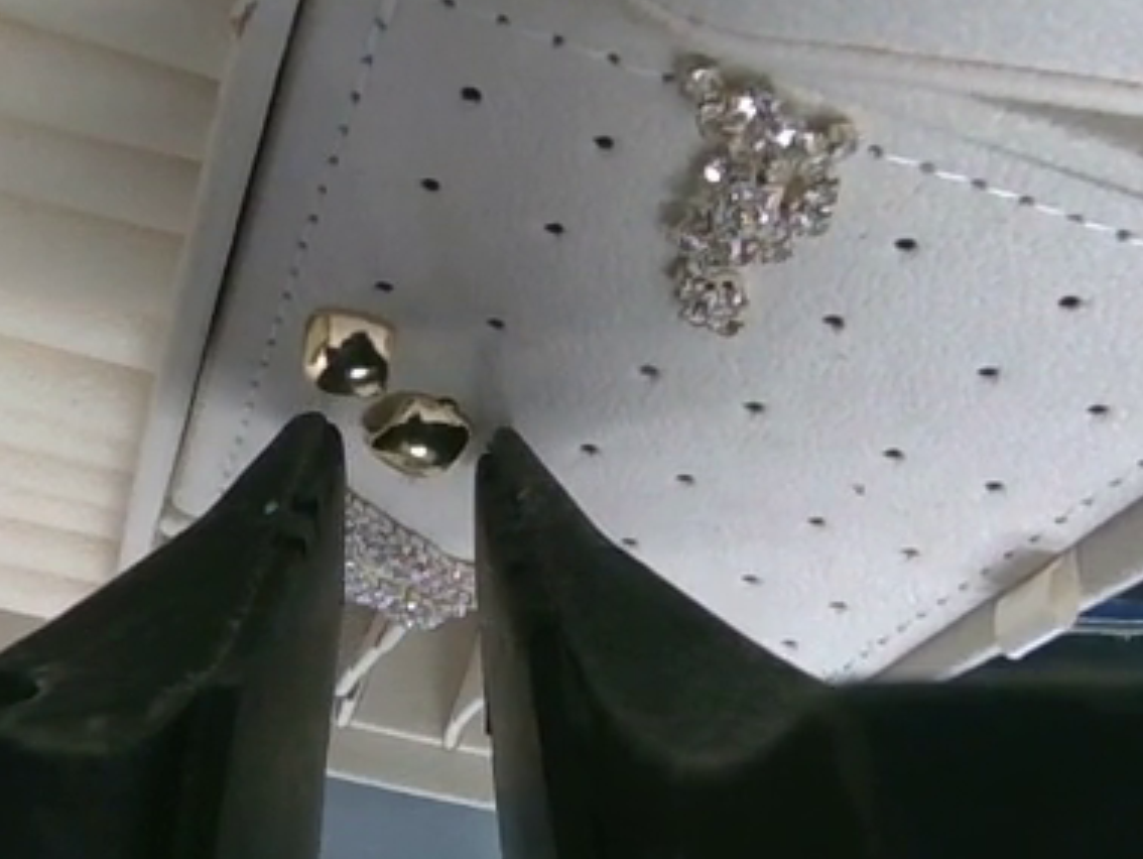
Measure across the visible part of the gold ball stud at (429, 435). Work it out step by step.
True size ≈ 1.1 cm
Opposite edges: (370, 435), (470, 435)
Apparent size = 470 − 370 = 100 px
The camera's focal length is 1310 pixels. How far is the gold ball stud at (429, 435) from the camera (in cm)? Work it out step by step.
Depth = focal length × true size ÷ apparent size = 1310 × 1.1 ÷ 100 = 14.4 cm
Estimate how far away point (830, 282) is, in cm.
11.9
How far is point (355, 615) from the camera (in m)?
0.189
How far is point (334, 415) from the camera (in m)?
0.151
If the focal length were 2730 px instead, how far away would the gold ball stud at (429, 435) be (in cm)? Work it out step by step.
Depth = focal length × true size ÷ apparent size = 2730 × 1.1 ÷ 100 = 30.0 cm
